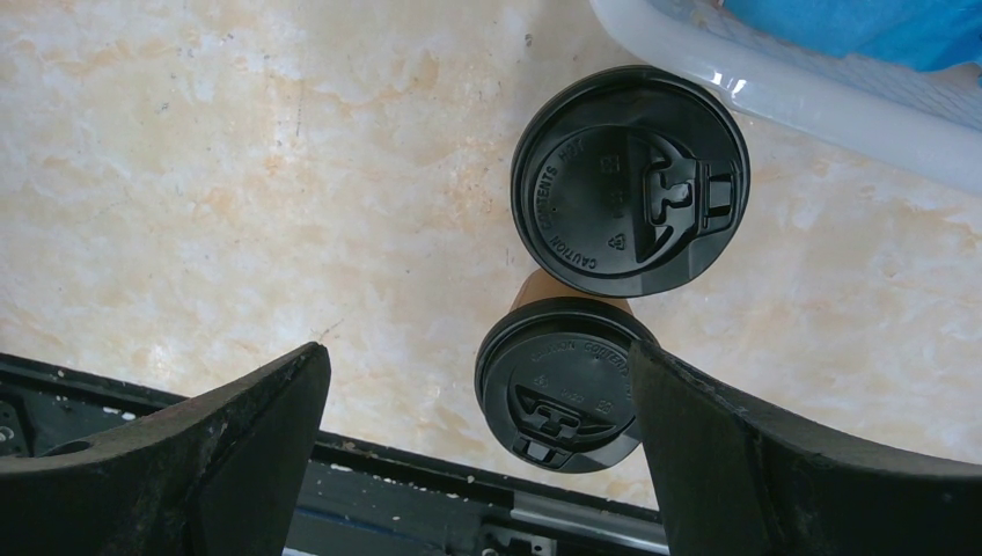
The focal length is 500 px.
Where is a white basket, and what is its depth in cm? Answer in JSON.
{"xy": [901, 115], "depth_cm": 15.6}
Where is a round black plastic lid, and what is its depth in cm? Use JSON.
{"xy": [632, 161], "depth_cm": 17.7}
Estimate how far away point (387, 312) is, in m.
0.34
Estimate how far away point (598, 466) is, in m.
0.24
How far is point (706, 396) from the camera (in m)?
0.10
